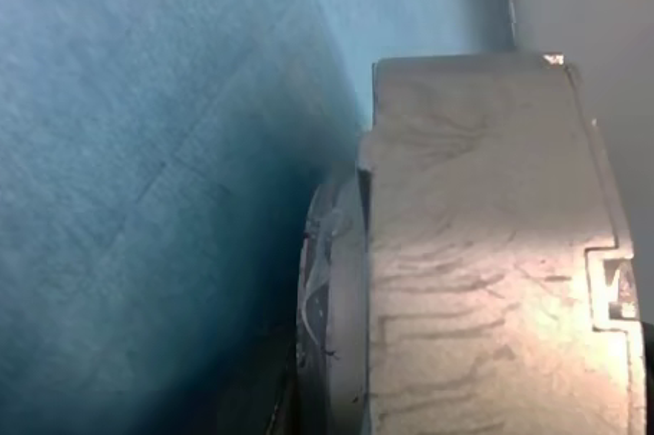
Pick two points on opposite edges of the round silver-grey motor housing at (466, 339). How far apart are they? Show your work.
Actual size: about 4.2 cm
Edges: (297, 348), (641, 331)
Apparent size = sqrt((641 - 297)^2 + (348 - 331)^2) = 344 px
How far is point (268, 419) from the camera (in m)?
0.066
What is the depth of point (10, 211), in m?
0.063
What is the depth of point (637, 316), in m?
0.064
